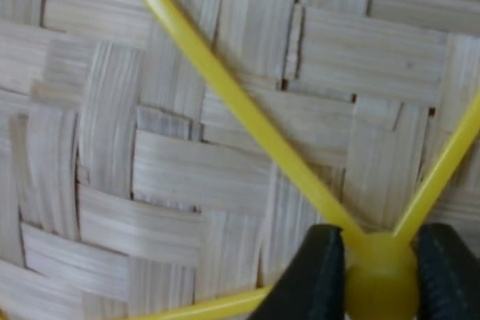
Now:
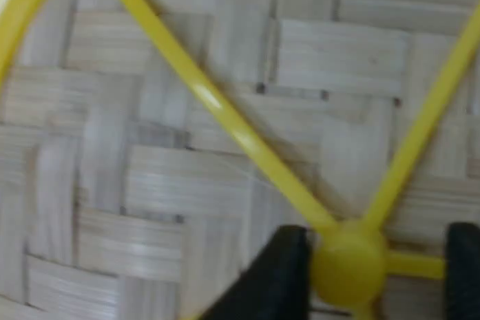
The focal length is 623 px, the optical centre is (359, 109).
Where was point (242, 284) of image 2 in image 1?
on the gripper
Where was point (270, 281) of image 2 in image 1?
on the gripper
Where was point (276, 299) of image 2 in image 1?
on the gripper
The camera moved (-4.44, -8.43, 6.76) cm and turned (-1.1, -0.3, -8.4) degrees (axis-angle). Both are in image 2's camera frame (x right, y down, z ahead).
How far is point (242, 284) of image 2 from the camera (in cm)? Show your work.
Same point in image 1: it moves with the camera, so can't triangulate
Depth by eye ≈ 9.2 cm
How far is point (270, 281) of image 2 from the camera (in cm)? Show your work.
Same point in image 1: it moves with the camera, so can't triangulate
Depth by eye ≈ 9.2 cm
